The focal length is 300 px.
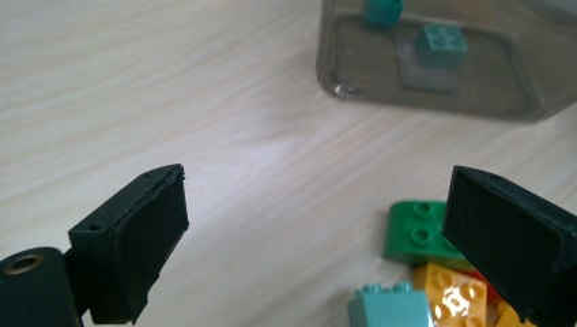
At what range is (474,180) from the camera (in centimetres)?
8.3

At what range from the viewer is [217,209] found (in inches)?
7.52

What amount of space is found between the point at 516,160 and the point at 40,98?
371 millimetres

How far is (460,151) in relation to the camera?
0.739ft

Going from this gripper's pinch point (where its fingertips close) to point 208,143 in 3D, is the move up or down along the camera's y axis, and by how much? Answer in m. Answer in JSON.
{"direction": "up", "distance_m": 0.022}

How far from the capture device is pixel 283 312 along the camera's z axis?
16.3 centimetres

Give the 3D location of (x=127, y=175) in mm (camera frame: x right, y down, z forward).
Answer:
(-109, 8, 199)

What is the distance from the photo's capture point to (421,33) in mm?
286

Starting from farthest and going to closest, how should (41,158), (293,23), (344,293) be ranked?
1. (293,23)
2. (41,158)
3. (344,293)

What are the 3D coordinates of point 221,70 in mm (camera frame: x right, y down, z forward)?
(-58, -80, 254)

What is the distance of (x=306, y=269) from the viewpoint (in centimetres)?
17.5

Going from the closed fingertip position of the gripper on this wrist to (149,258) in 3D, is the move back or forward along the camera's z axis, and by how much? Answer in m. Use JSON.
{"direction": "back", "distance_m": 0.040}

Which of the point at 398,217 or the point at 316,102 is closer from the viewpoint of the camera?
the point at 398,217

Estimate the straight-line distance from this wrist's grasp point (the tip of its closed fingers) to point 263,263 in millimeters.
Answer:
84

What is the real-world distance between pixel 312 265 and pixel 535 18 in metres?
0.343

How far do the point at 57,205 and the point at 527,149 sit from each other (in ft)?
1.114

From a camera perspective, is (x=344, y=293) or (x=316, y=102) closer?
(x=344, y=293)

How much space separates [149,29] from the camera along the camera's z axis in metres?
0.277

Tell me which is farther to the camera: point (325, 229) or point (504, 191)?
point (325, 229)

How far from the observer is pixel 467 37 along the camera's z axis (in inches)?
11.52

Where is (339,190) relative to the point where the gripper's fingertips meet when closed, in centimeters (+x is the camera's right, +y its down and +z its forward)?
(2.5, 1.1, 8.9)

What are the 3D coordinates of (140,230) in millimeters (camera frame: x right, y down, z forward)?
(-35, 16, 70)

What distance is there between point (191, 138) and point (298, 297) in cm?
13.2

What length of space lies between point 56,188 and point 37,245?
3.7 centimetres

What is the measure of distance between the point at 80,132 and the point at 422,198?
9.80 inches

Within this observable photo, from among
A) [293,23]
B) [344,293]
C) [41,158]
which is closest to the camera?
[344,293]

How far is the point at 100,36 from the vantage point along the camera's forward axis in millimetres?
269
